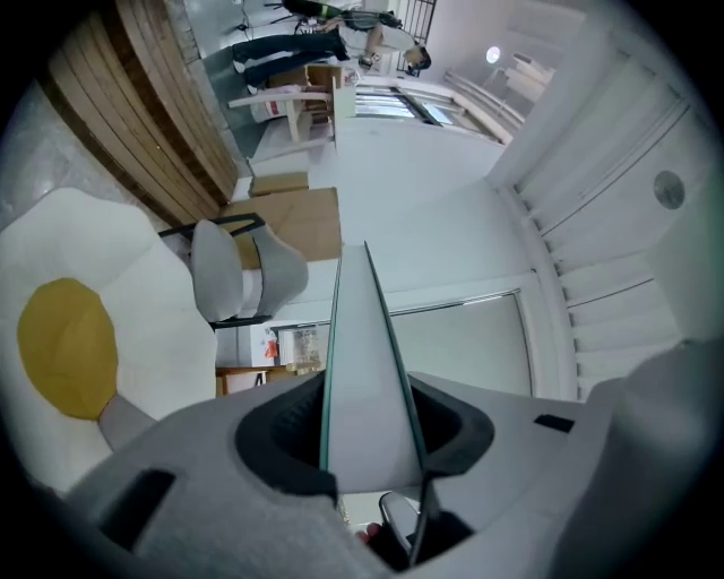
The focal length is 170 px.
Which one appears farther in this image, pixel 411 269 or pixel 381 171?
pixel 381 171

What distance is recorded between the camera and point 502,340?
1166mm

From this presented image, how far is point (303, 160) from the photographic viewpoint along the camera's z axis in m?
1.196

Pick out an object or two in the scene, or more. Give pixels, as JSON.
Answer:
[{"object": "book", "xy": [369, 373]}]

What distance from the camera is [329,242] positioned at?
3.642 ft

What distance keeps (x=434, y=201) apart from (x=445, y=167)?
613 mm

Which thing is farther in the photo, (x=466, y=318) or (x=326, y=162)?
(x=326, y=162)

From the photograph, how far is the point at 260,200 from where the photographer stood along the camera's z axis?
3.728ft

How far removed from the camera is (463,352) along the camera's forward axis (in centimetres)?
113.6

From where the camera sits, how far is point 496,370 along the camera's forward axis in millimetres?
1093

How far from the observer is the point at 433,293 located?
3.453 feet

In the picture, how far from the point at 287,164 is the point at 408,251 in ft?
4.060

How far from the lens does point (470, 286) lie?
1.089 meters

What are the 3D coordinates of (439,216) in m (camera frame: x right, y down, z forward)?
(0.626, -0.570, 1.271)

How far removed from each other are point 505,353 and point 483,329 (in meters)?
0.310

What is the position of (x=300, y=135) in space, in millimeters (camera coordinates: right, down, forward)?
(-528, -1283, 1120)

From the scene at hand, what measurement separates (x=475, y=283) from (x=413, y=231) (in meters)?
0.593

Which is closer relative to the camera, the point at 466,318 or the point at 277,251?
the point at 277,251
